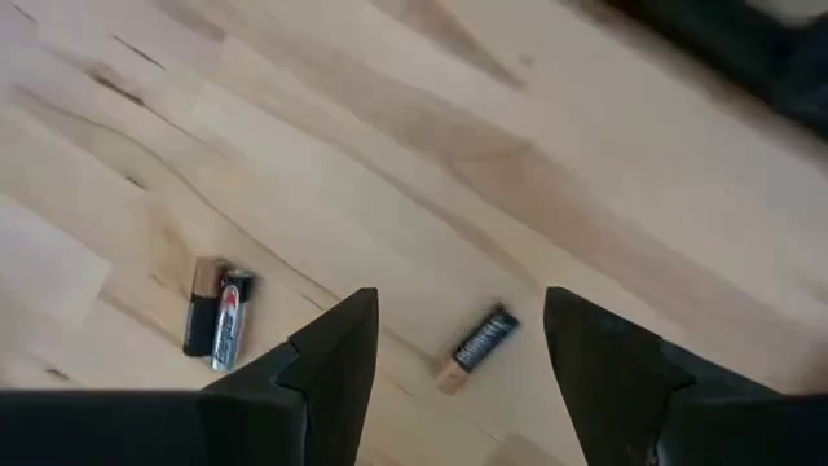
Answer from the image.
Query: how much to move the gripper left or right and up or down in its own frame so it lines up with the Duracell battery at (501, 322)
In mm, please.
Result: 26 millimeters to the right / 49 millimeters down.
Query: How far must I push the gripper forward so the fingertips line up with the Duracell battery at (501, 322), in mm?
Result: 68 millimeters.
